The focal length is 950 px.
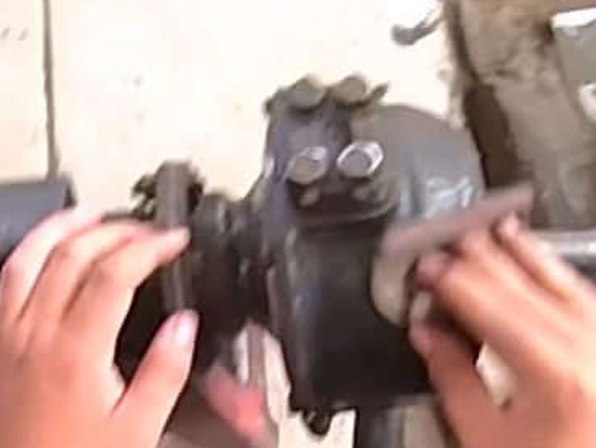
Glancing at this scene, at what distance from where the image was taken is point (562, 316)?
0.455 meters

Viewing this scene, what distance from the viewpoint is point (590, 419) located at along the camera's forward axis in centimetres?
42.5

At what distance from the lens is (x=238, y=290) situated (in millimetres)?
534

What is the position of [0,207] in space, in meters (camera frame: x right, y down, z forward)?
(-0.161, -0.009, 0.515)

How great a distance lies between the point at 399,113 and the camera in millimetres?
543

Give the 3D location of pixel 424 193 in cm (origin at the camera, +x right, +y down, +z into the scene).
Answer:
(6.4, -1.6, 48.7)

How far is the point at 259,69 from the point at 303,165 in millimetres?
479

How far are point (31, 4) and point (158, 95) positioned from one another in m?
0.172

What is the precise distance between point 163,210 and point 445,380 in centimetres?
16.9

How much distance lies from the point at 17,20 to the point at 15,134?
126mm

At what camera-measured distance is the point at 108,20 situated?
94.0cm

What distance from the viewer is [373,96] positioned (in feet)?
1.562

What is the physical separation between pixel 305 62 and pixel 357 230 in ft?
1.535

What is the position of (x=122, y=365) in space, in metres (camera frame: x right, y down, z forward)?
(-0.087, 0.069, 0.480)

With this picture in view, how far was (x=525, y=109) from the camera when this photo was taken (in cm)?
87.4

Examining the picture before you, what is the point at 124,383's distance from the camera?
47.9cm

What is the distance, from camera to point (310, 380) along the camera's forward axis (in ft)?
1.611
